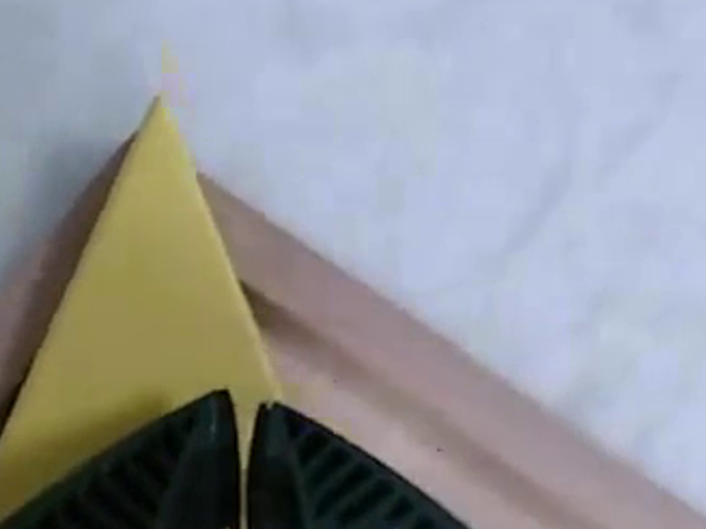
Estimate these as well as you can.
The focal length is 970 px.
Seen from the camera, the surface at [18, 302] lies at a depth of 13.8 centimeters.
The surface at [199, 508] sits 11.7 centimeters from the camera.
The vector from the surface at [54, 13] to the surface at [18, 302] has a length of 4.5 centimeters.
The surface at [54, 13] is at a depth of 14.8 centimeters.
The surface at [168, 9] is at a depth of 15.1 centimeters.
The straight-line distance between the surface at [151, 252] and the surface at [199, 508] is 3.9 centimeters.
